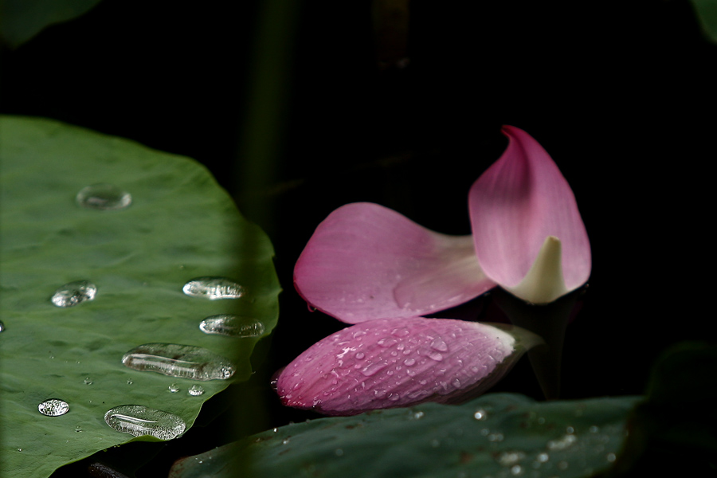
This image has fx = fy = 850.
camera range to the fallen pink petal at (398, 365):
27 centimeters
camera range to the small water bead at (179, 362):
30 centimeters
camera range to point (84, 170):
40 centimeters
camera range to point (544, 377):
29 centimeters
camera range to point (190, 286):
34 centimeters
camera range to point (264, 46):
15 centimeters
